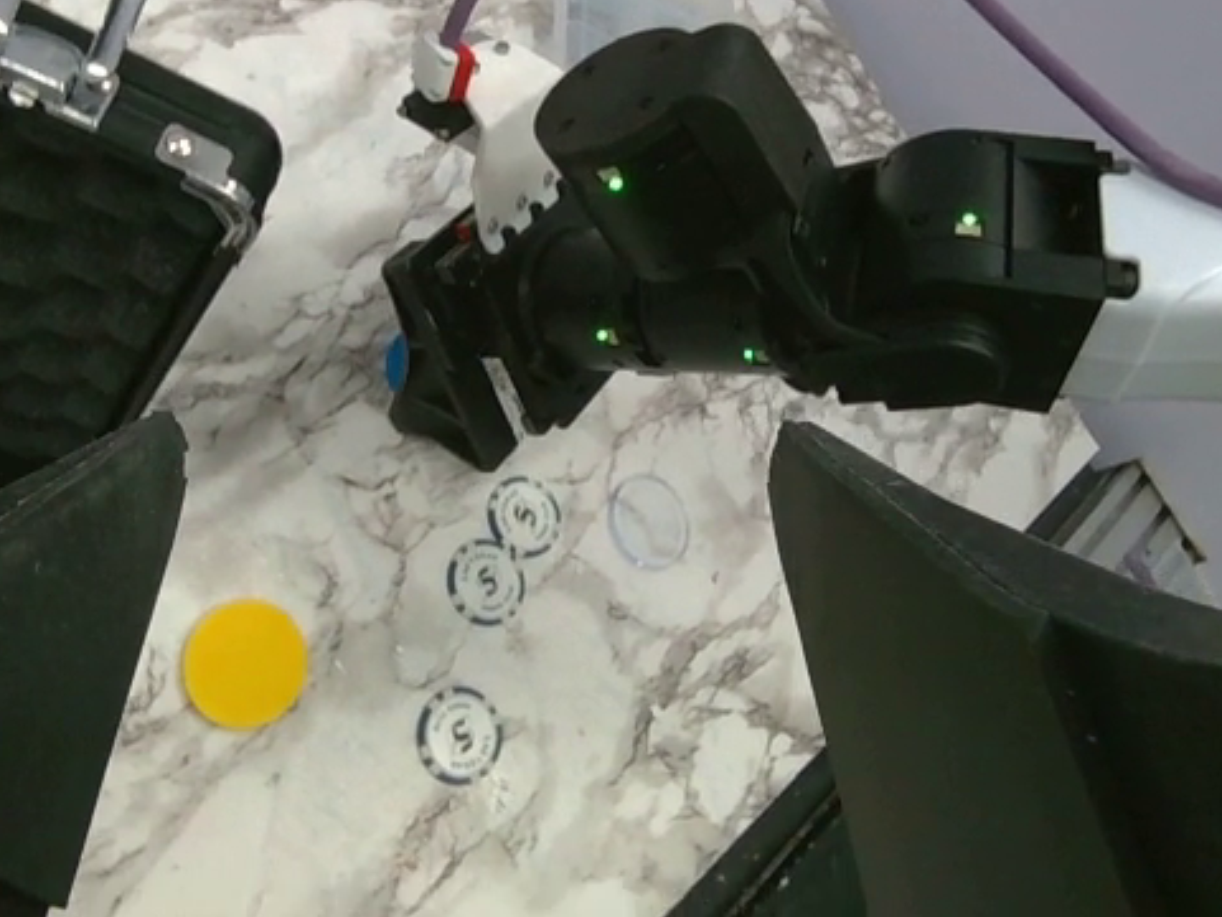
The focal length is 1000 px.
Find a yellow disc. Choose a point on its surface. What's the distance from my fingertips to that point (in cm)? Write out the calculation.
Where the fingertips would meet: at (474, 447), depth ≈ 14.9 cm
Yellow disc: at (247, 651), depth ≈ 40.1 cm
Forward = object depth - fingertip depth = 40.1 - 14.9 = 25.2 cm
Right of the fingertips ≈ -10.3 cm
Down from the fingertips ≈ 11.4 cm
Total distance = √(forward² + right² + down²) = √(25.2² + (-10.3)² + 11.4²) = 29.5 cm
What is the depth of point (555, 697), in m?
0.47
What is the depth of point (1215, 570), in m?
0.78
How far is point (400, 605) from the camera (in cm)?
44.6
